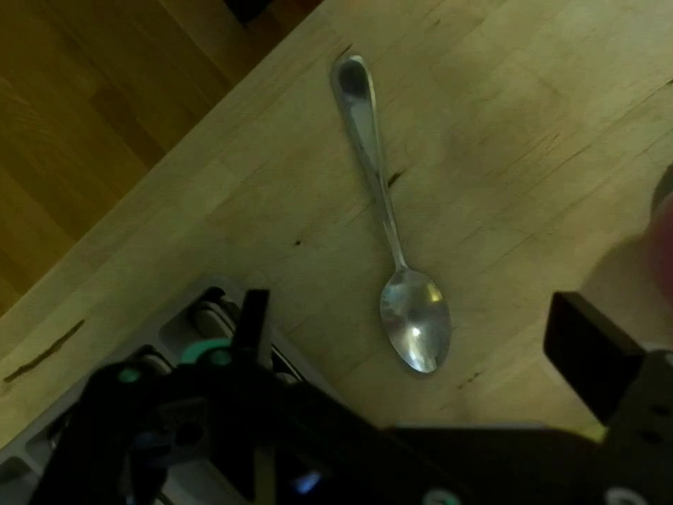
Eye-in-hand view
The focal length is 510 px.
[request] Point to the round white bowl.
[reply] Round white bowl not visible
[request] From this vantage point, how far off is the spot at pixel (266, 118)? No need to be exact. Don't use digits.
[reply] Thirty-one centimetres
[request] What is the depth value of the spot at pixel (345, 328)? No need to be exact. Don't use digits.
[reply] Thirty-four centimetres
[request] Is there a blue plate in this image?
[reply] No
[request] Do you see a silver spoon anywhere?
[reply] Yes
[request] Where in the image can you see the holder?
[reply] (7, 481)
